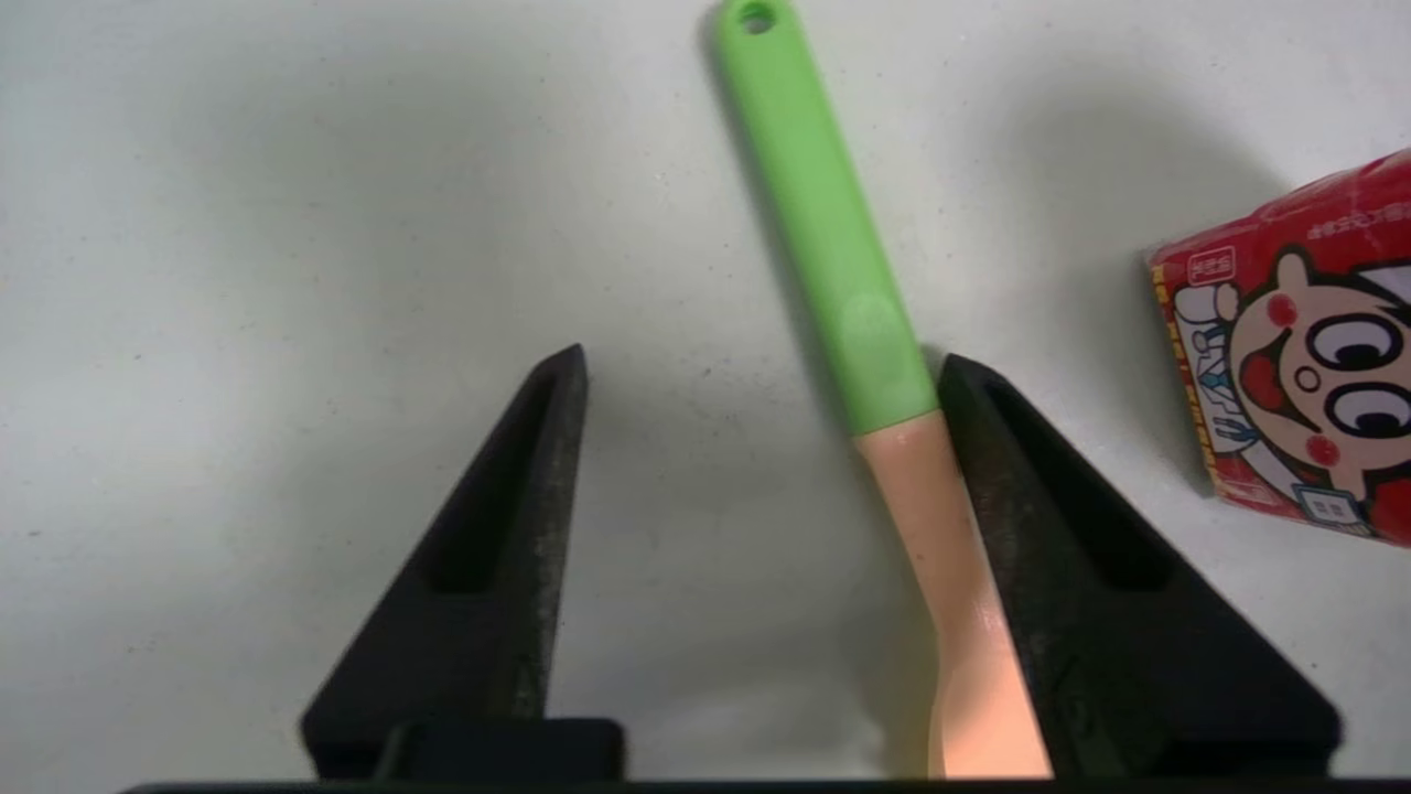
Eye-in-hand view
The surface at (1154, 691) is 63 mm above the table.
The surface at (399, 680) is 62 mm above the table.
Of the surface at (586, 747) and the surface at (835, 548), the surface at (586, 747) is higher.
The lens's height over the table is 130 mm.
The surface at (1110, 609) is 53 mm above the table.
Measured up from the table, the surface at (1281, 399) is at 26 mm.
